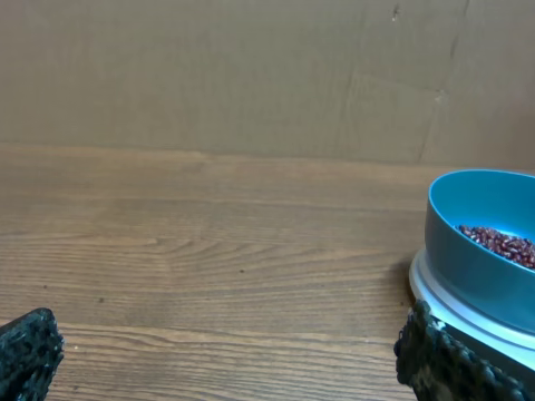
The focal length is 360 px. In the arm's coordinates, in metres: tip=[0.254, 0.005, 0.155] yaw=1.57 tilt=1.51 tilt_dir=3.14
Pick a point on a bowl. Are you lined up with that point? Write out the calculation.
Bowl: pixel (534, 207)
Going straight down, the gripper lands: below the picture
Error right in the picture: about 0.289 m
Error up in the picture: about 0.231 m
Picture right, in the arm's axes = (cos(yaw), sin(yaw)) = (cos(1.57), sin(1.57)) = (0.001, 1.000)
Picture up, in the arm's axes = (-sin(yaw), cos(yaw)) = (-1.000, 0.001)
Move = error right * picture right + error up * picture up = 0.289 * (0.001, 1.000) + 0.231 * (-1.000, 0.001) = (-0.231, 0.289) m
Goal = tip + move = (0.254, 0.005) + (-0.231, 0.289) = (0.023, 0.294) m
Distance to move = sqrt((-0.231)^2 + 0.289^2) = 0.370 m
Lined up (within 0.02 m)? 0.370 >= 0.02, so no
